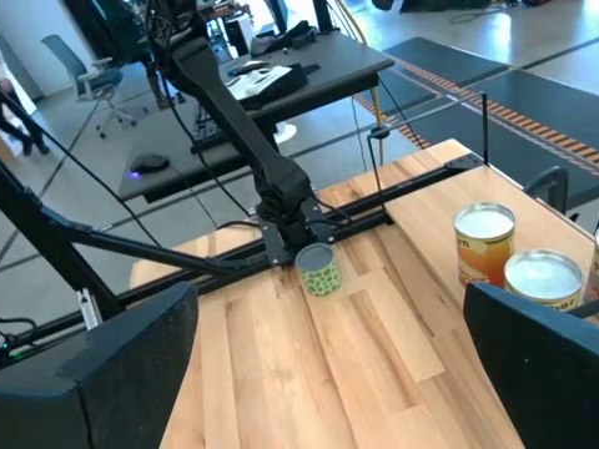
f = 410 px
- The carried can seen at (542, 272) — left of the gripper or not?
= no
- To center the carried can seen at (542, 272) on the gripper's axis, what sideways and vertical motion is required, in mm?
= right by 235; down by 129
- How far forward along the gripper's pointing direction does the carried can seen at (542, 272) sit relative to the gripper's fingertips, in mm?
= 267
